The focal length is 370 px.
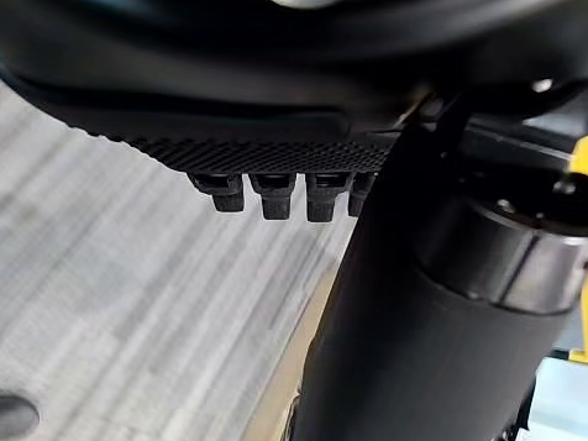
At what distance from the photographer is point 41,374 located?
564 millimetres

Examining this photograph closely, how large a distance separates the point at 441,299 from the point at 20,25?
74 mm

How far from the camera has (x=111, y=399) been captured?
2.076 feet

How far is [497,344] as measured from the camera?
0.063 metres

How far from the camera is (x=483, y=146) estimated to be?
0.058m

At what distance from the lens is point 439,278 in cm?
6.1

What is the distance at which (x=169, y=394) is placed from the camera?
0.708 meters

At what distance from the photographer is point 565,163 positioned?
59 mm

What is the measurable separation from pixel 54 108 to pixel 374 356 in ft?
0.242

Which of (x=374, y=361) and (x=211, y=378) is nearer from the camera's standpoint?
(x=374, y=361)

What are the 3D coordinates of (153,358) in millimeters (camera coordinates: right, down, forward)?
(-256, 254, 686)

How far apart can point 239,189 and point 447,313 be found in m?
0.100

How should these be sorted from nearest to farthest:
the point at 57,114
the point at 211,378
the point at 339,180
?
the point at 57,114 → the point at 339,180 → the point at 211,378

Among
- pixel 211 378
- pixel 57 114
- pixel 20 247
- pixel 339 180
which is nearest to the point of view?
pixel 57 114

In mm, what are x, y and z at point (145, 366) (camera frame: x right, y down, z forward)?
(-268, 263, 673)

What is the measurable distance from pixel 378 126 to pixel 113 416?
0.743 meters

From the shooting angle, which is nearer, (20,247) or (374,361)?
(374,361)

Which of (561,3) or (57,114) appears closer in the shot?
(561,3)

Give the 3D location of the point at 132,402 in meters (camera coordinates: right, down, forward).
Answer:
(-0.285, 0.322, 0.658)

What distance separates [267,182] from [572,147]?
0.381ft

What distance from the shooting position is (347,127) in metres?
0.065

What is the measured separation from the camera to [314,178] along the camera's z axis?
0.139 m
